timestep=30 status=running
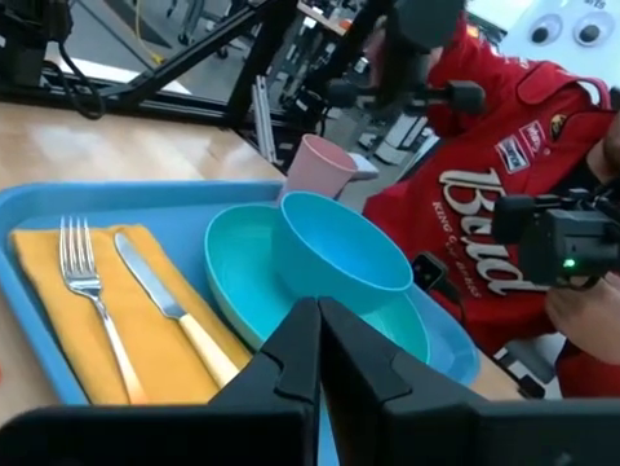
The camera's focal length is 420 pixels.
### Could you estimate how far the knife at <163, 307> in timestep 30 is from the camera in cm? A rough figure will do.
32

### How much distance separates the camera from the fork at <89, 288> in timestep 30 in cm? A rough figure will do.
30

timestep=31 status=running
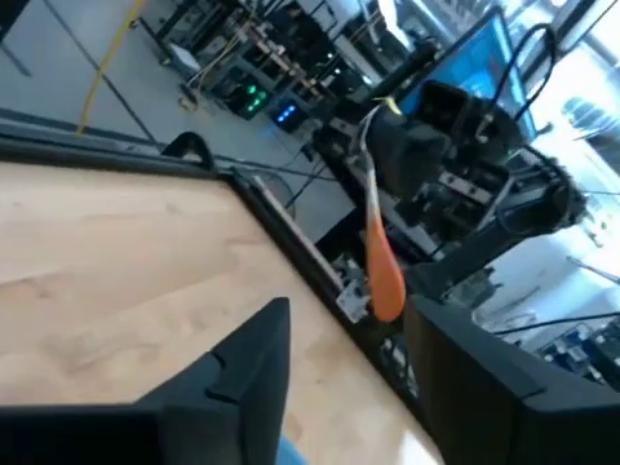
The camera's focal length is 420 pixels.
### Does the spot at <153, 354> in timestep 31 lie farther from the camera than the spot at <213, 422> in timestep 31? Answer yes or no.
yes

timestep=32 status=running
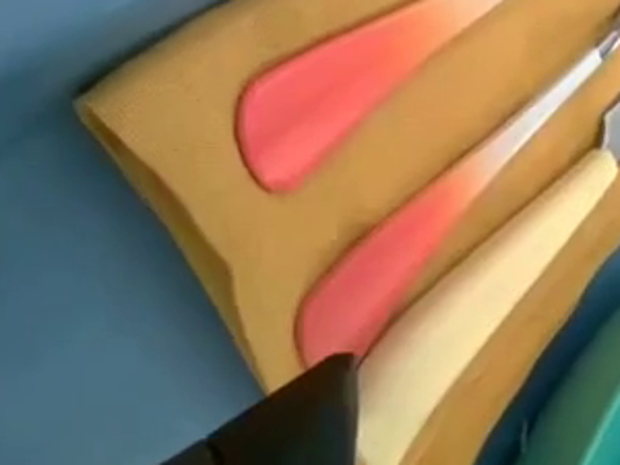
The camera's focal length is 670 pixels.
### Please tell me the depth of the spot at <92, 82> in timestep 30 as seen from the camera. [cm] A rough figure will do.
55

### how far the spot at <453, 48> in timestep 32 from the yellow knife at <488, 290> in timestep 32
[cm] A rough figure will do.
6

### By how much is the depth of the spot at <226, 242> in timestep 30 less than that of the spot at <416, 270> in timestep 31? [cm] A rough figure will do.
25

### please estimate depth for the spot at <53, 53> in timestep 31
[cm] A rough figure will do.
249

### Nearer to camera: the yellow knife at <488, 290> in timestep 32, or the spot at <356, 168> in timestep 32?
spot at <356, 168> in timestep 32

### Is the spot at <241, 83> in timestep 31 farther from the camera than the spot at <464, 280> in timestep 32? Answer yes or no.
yes

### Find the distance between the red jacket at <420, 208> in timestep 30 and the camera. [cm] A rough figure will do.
68

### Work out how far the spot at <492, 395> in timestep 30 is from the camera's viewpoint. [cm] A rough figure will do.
52

